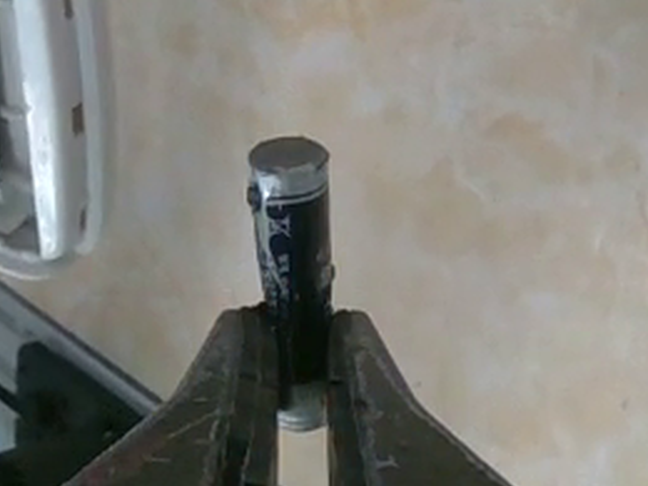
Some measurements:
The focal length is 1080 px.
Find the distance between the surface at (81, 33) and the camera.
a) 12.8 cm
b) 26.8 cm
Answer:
a) 12.8 cm
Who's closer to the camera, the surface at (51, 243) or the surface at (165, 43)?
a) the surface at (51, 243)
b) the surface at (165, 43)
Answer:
a) the surface at (51, 243)
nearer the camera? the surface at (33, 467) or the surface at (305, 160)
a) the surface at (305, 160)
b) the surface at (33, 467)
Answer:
a) the surface at (305, 160)
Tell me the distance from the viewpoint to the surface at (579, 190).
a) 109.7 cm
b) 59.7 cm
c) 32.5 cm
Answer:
c) 32.5 cm
